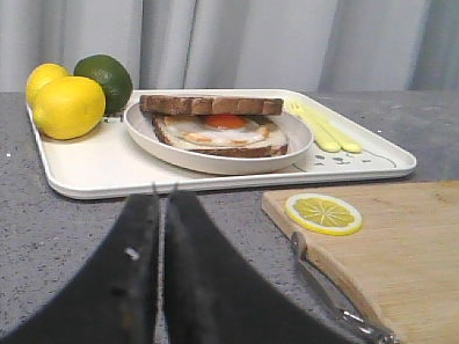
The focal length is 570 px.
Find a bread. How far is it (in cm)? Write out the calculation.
Pixel: (152, 104)
Edges: (139, 104), (282, 104)
Apparent size = 282 − 139 = 143 px
Real size ≈ 15.2 cm
Distance = focal length × real size ÷ apparent size = 570 × 15.2 ÷ 143 = 60.6 cm
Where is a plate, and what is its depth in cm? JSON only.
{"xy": [137, 133], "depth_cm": 55.2}
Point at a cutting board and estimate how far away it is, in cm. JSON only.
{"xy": [435, 264], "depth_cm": 40.1}
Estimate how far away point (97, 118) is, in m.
0.59
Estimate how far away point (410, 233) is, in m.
0.44
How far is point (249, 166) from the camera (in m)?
0.52
